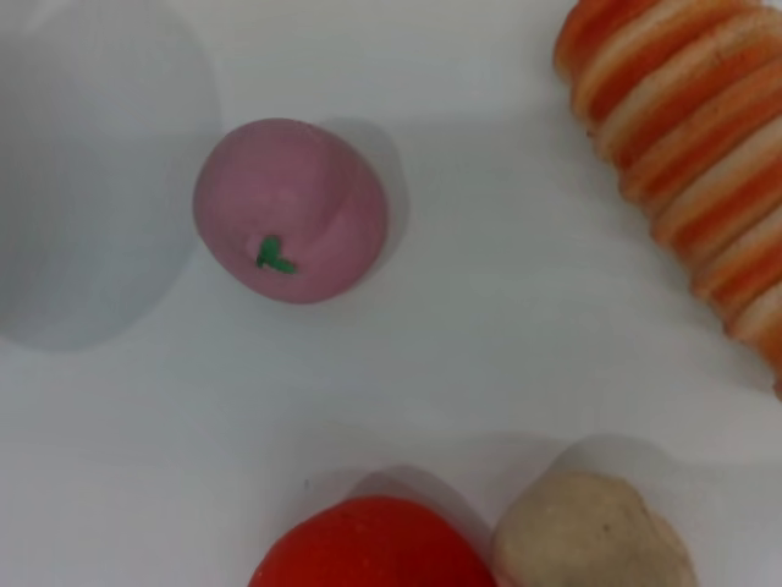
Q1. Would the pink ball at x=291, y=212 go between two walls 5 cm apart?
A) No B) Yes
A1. A

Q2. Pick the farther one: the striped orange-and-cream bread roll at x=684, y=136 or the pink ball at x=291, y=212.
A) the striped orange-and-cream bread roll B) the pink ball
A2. B

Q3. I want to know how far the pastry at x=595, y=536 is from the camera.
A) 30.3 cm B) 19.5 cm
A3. B

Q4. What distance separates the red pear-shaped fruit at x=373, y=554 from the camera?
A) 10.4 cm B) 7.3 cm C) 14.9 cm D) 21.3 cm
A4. D

